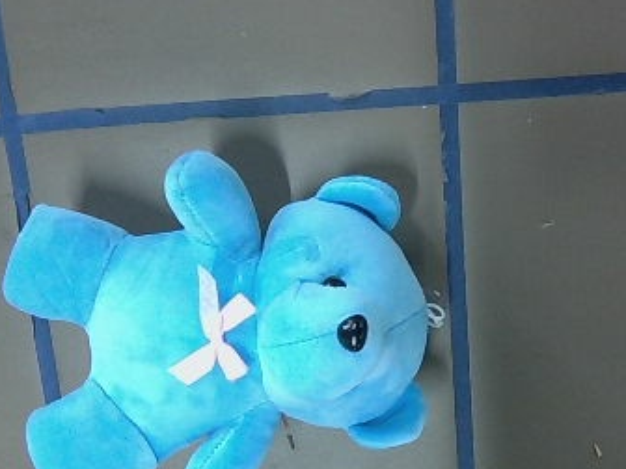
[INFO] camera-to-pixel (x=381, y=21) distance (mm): 463
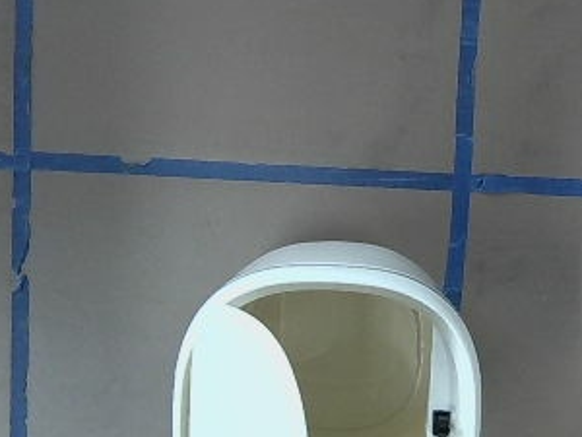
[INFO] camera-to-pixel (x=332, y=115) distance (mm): 493
